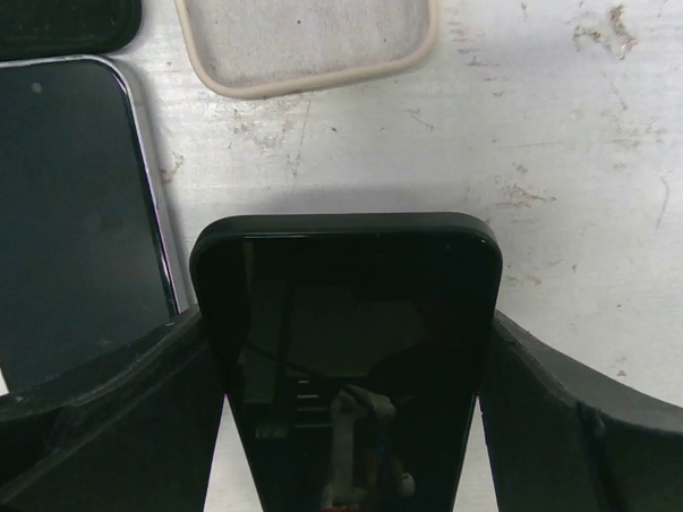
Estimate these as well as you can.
Query: What's the range from the camera to the bare phone at (37, 206)? [centimeters] Tell me briefly.
Result: Depth: 17 centimeters.
Query: Depth to point (315, 358), please. [centimeters] Tell me briefly.
Result: 14 centimeters or so.
Query: How much is the distance from the bare phone at (37, 206) to the spare black case at (2, 14)? [centimeters] Tell me briefly.
Result: Around 6 centimeters.
Query: What is the depth value of the spare black case at (2, 14)? [centimeters] Tell me briefly.
Result: That's 15 centimeters.
Query: Give the depth of the empty beige case at (305, 31) relative to the camera. [centimeters] Tell me briefly.
Result: Roughly 16 centimeters from the viewpoint.
Query: Distance of point (347, 8) from the lens? [centimeters] Tell me briefly.
Result: Approximately 15 centimeters.
Query: How far back from the lens is point (470, 161)? [centimeters] Tell me briefly.
Result: That's 17 centimeters.
Query: the depth at point (20, 158)? [centimeters] Tell me briefly.
Result: It's about 16 centimeters away.
